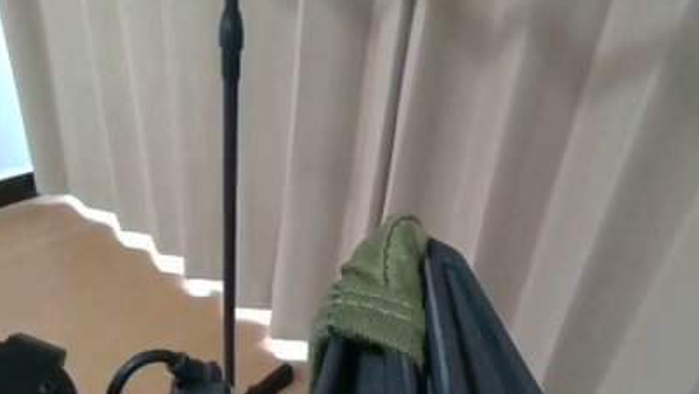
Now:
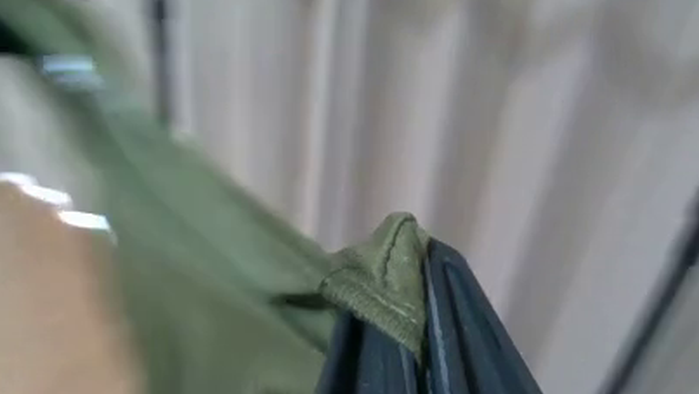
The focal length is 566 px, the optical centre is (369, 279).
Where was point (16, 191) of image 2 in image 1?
[70, 212]
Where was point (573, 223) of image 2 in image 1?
[634, 258]
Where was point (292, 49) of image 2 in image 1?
[351, 78]
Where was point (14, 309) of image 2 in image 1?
[60, 327]
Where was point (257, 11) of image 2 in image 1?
[318, 40]
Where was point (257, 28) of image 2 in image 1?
[317, 57]
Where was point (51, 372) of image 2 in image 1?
[92, 390]
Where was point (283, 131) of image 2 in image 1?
[337, 158]
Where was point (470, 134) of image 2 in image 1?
[530, 166]
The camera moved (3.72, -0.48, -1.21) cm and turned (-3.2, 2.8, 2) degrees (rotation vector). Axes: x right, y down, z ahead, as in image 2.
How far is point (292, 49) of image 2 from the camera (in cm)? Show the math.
Same point in image 1: (351, 78)
Lens distortion: small
Corrected for the turn = (351, 78) rotated by (3.2, -2.8, -2) degrees = (315, 42)
Disparity in x = 315 − 292 = 23 px
Pixels from centre = 315 − 369 = -54 px
Depth = (focal length × move right − pixels from centre × move ahead) / disparity = (566 × 3.72 − (-54) × (-1.21)) / 23 = (2105.52 − 65.34) / 23 = 2040.18 / 23 = 88.7 cm
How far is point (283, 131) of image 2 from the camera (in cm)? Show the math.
Same point in image 1: (337, 158)
Lens distortion: small
Corrected for the turn = (337, 158) rotated by (3.2, -2.8, -2) degrees = (304, 126)
Disparity in x = 304 − 283 = 21 px
Pixels from centre = 304 − 369 = -65 px
Depth = (focal length × move right − pixels from centre × move ahead) / disparity = (566 × 3.72 − (-65) × (-1.21)) / 21 = (2105.52 − 78.65) / 21 = 2026.87 / 21 = 96.5 cm
